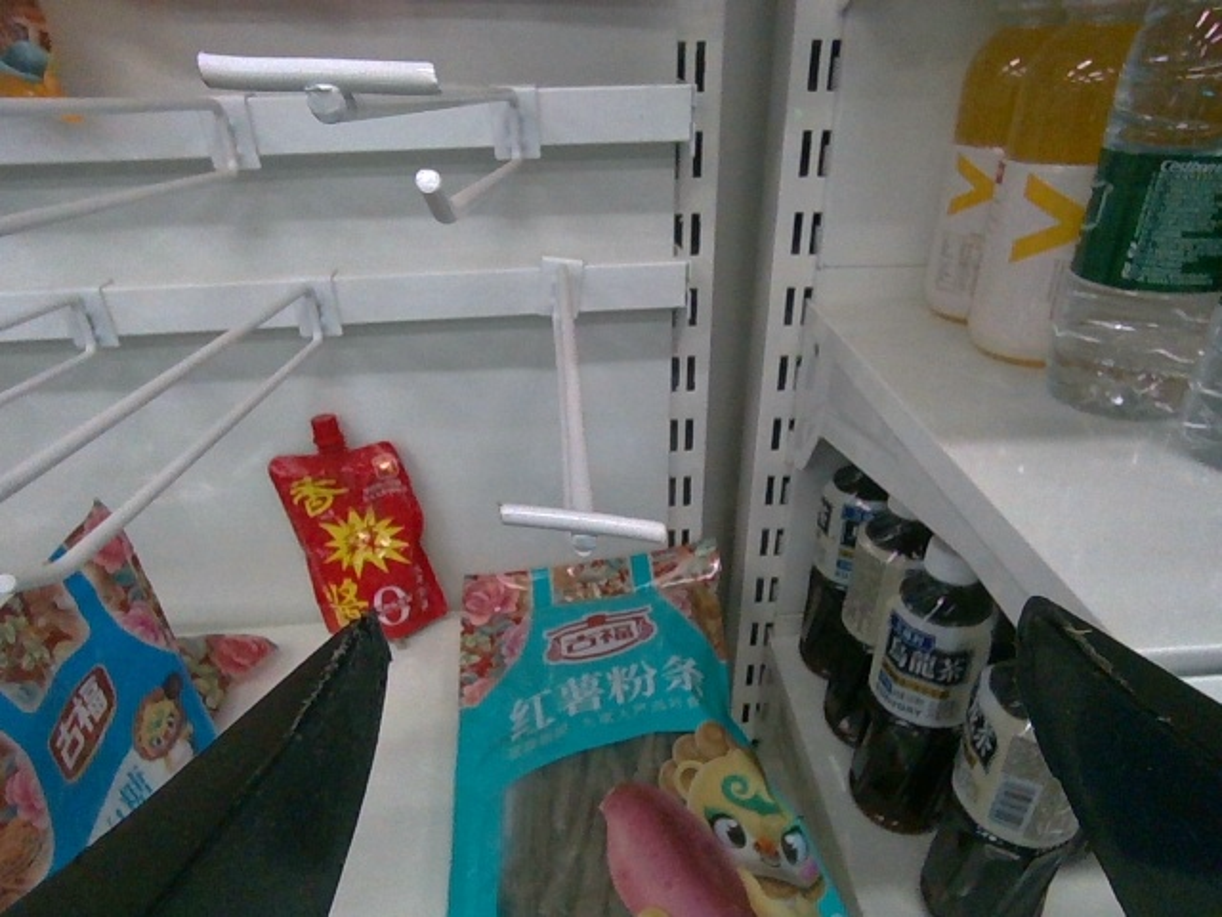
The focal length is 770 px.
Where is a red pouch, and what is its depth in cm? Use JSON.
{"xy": [354, 511], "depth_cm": 54.6}
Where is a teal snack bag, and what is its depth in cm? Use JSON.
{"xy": [104, 717], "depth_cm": 31.9}
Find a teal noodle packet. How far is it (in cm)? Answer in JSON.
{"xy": [613, 791], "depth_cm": 40.9}
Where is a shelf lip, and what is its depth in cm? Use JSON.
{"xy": [1041, 491], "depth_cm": 30.5}
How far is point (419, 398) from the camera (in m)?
0.523
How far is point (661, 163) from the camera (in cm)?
46.9
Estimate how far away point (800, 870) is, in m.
0.387
